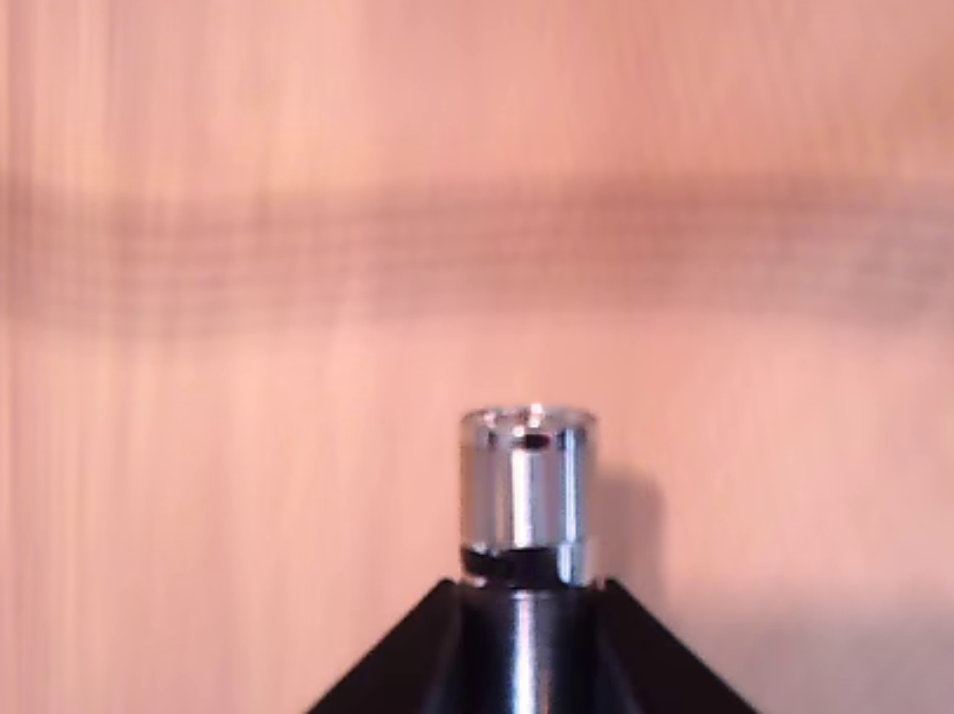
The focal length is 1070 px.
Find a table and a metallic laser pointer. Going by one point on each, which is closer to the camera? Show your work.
Table: pixel (97, 106), depth ~ 17.3 cm
Metallic laser pointer: pixel (525, 494), depth ~ 11.0 cm
Compare the depths: 11.0 < 17.3
Closer to the camera: metallic laser pointer
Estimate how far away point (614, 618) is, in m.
0.117
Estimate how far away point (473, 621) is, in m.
0.114
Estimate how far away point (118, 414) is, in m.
0.174
